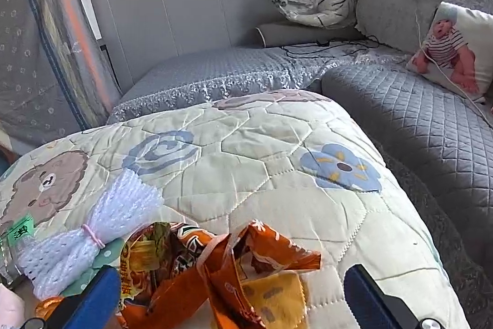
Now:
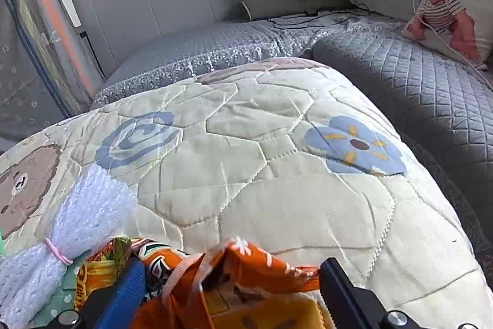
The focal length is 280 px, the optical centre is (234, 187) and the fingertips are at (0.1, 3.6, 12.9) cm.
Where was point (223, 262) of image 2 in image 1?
[246, 236]
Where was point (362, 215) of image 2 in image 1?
[338, 218]
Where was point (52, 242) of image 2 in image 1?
[90, 227]
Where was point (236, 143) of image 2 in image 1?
[245, 161]
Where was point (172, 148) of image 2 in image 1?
[192, 162]
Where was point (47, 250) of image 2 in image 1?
[85, 233]
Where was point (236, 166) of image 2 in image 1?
[244, 179]
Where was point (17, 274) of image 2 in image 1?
[56, 251]
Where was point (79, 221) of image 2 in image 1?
[113, 213]
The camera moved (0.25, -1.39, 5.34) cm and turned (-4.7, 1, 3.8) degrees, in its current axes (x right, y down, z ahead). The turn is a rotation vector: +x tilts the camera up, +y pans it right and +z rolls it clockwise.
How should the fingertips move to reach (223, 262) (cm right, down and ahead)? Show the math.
Same point in image 1: (246, 236)
Lens distortion: small
With the camera's turn undone = (246, 236) rotated by (4.7, -1, -3.8) degrees = (243, 212)
Shift in y = 212 - 262 = -50 px
Pixels from centre = 212 - 187 = 25 px
Depth = (focal length · move down - pixels from centre · move ahead) / shift = (280 · (-1.39) - 25 · 5.34) / (-50) = (-389.2 - 133.5) / (-50) = -522.7 / (-50) = 10.5 cm
Right of the camera = (x - centre x) · depth / focal length = (223 - 234) · 10.5 / 280 = -0.4 cm
Down from the camera = (y - centre y) · depth / focal length = (262 - 187) · 10.5 / 280 = 2.8 cm
From the fingertips = (right, down, depth) - fingertips = (-0.4, 2.8, 10.5) - (0.1, 3.6, 12.9) = (-0.5, -0.8, -2.4) cm
Between the fingers? maybe
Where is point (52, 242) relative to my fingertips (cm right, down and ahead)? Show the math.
Same point in image 1: (90, 227)
Lens distortion: too large to triangulate
Depth ≈ 16.8 cm
Right of the camera ≈ -13.1 cm
Down from the camera ≈ 3.9 cm
From the fingertips = (right, down, depth) - fingertips = (-13.1, 3.9, 16.8) - (0.1, 3.6, 12.9) = (-13.2, 0.3, 3.9) cm
Between the fingers? no
